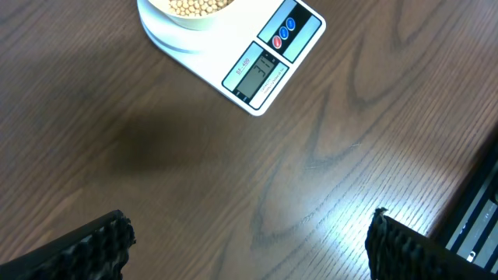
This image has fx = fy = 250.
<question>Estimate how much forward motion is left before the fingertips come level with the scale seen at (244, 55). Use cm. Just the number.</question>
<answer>24.9</answer>
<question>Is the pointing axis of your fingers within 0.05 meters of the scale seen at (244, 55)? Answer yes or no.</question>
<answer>Yes</answer>
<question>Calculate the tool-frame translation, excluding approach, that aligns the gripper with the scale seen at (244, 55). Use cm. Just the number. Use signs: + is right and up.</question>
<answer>(-0.8, 3.0)</answer>
